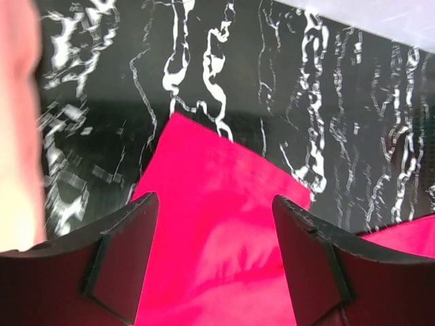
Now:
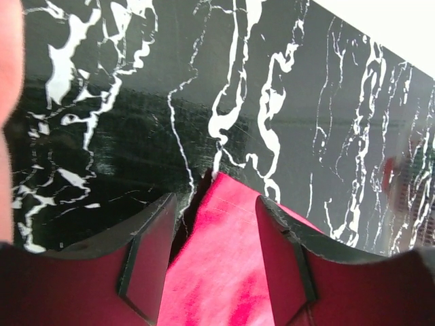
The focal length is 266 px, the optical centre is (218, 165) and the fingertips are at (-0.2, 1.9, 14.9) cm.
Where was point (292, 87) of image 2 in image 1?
[230, 52]
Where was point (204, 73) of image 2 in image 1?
[155, 46]
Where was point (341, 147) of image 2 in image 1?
[290, 100]
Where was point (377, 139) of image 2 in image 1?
[331, 94]
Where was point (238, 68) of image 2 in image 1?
[181, 41]
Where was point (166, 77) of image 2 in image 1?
[127, 50]
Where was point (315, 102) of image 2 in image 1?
[254, 64]
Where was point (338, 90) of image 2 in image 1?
[277, 53]
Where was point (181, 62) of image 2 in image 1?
[137, 40]
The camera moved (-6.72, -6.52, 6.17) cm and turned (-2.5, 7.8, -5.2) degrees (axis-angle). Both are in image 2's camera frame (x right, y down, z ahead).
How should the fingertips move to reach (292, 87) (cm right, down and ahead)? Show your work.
Match in image 1: (230, 52)
Lens distortion: small
Corrected for the turn = (230, 52) rotated by (2.5, -7.8, 5.2) degrees = (205, 38)
Parallax in x = 205 - 292 = -87 px
Pixels from centre = 205 - 218 = -13 px
Depth = (focal length × move right - pixels from centre × move ahead) / parallax = (266 × (-6.72) - (-13) × 6.17) / (-87) = (-1787.52 - (-80.21)) / (-87) = -1707.31 / (-87) = 19.6 cm
Right of the camera = (x - centre x) × depth / focal length = (292 - 218) × 19.6 / 266 = 5.5 cm
Down from the camera = (y - centre y) × depth / focal length = (87 - 165) × 19.6 / 266 = -5.7 cm
From the fingertips = (right, down, depth) - fingertips = (5.5, -5.7, 19.6) - (-0.2, 1.9, 14.9) = (5.7, -7.6, 4.7) cm
Between the fingers? no
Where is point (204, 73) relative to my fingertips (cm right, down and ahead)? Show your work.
Match in image 1: (155, 46)
Lens distortion: small
Corrected for the turn = (155, 46) rotated by (2.5, -7.8, 5.2) degrees = (126, 19)
Parallax in x = 126 - 204 = -78 px
Pixels from centre = 126 - 218 = -92 px
Depth = (focal length × move right - pixels from centre × move ahead) / parallax = (266 × (-6.72) - (-92) × 6.17) / (-78) = (-1787.52 - (-567.64)) / (-78) = -1219.88 / (-78) = 15.6 cm
Right of the camera = (x - centre x) × depth / focal length = (204 - 218) × 15.6 / 266 = -0.8 cm
Down from the camera = (y - centre y) × depth / focal length = (73 - 165) × 15.6 / 266 = -5.4 cm
From the fingertips = (right, down, depth) - fingertips = (-0.8, -5.4, 15.6) - (-0.2, 1.9, 14.9) = (-0.6, -7.3, 0.7) cm
Between the fingers? no
